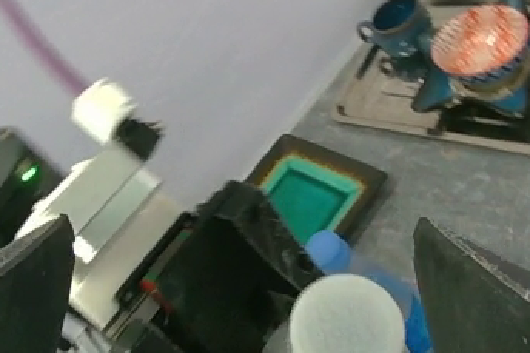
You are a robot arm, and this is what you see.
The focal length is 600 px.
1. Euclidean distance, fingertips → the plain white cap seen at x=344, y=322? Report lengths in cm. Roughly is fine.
5 centimetres.
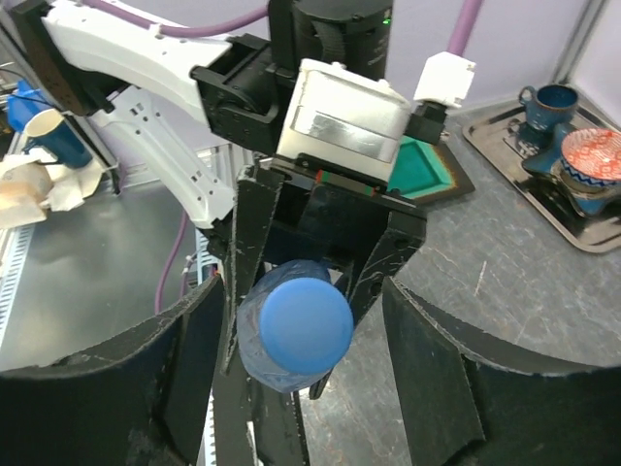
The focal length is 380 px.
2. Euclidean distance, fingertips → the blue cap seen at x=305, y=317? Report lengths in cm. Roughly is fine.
3 centimetres.
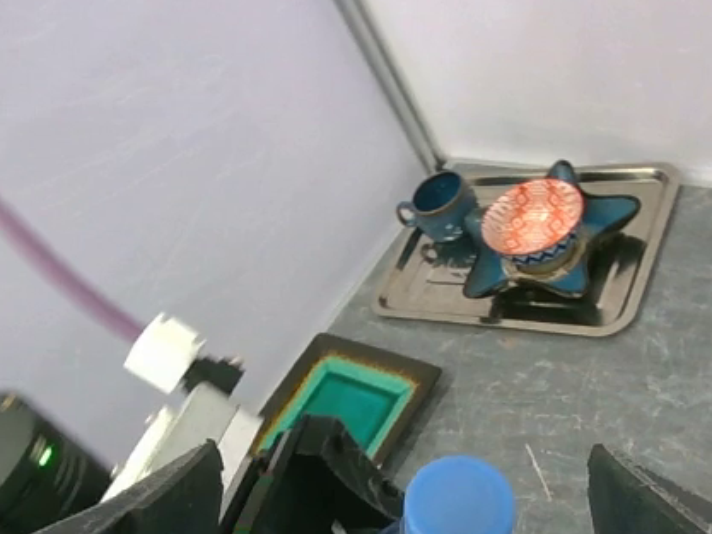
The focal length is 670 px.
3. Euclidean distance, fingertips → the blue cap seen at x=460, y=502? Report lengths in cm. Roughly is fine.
5 centimetres.
